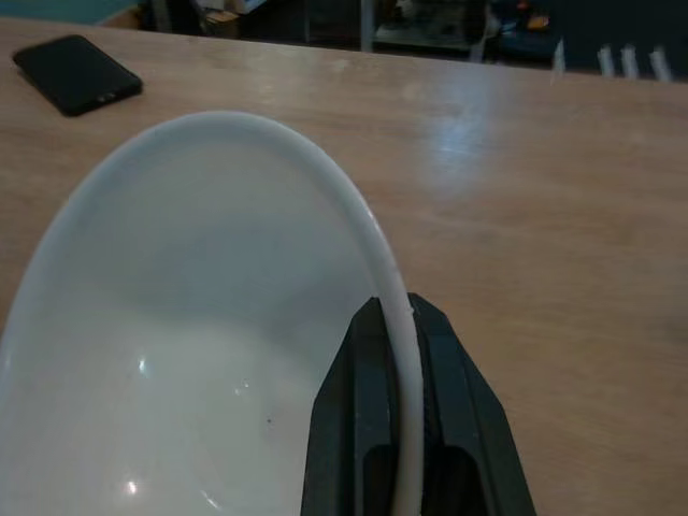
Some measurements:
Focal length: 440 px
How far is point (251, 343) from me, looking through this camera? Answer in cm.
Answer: I'd say 13.9 cm.
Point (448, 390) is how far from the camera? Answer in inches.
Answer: It's 2.8 in away.
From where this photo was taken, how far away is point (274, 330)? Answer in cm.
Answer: Its depth is about 13.4 cm.
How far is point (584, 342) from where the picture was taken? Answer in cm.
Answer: Roughly 20.8 cm.
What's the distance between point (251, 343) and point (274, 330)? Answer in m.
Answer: I get 0.010 m.
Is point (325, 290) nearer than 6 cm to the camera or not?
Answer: Nope.
